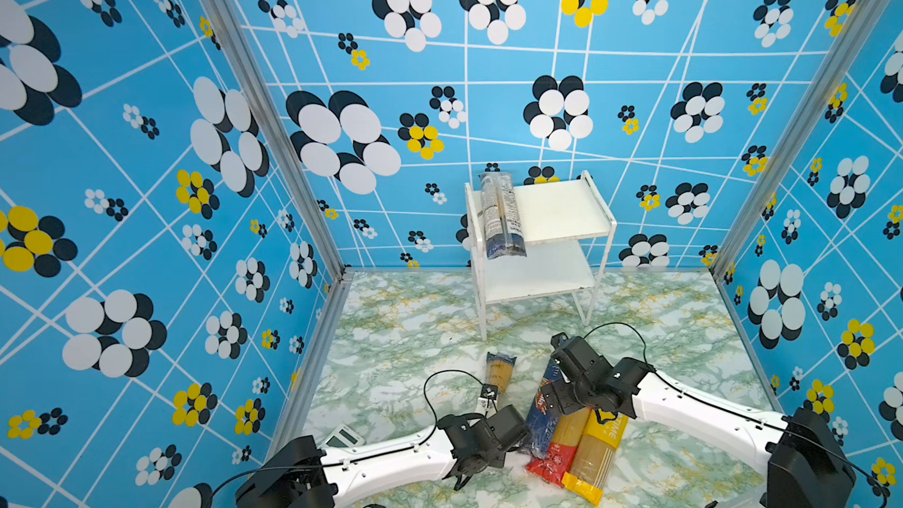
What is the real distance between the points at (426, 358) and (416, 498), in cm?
34.0
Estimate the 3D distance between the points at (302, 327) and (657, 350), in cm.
96.7
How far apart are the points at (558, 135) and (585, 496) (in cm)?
80.6
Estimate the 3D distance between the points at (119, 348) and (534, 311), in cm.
85.3
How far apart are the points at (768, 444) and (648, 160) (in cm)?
76.1
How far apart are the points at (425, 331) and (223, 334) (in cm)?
45.2
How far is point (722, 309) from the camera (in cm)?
113.8
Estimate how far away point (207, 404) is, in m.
0.739
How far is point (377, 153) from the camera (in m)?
0.980
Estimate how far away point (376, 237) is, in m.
1.178
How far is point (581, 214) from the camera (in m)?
0.879
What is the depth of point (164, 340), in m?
0.646
